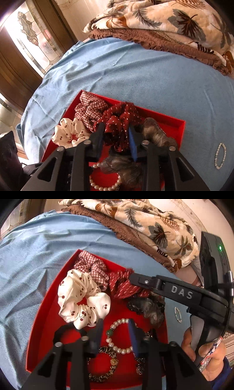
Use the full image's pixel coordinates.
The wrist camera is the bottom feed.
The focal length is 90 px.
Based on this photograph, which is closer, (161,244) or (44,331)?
(44,331)

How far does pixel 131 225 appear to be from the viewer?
0.325m

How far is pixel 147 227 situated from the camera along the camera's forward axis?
0.313m

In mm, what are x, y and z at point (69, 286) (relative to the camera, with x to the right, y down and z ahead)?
(-56, -13, 96)

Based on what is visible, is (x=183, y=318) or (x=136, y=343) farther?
(x=183, y=318)

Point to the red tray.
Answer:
(44, 316)

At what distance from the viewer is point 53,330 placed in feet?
0.334

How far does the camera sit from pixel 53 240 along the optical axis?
0.557ft

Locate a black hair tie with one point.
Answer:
(58,331)

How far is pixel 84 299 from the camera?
12.9cm

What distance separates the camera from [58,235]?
0.658 ft

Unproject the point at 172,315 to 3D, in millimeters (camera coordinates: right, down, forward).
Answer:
(197, 62, 271)

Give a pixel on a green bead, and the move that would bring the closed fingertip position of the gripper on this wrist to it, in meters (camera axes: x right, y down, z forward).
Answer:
[109,332], offset (-0.011, 0.023, 0.008)

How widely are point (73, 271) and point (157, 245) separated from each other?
0.460 m

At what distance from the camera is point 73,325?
11.7 centimetres

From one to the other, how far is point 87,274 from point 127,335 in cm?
12.9

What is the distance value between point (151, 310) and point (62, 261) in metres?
0.218

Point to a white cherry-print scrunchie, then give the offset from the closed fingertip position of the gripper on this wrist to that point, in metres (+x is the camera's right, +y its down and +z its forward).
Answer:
(82, 299), offset (-0.047, -0.032, -0.012)

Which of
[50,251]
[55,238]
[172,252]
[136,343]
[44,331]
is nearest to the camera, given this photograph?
[136,343]

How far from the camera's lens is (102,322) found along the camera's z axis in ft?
0.371

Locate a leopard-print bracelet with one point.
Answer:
[102,376]

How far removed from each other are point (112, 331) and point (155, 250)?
1.544ft
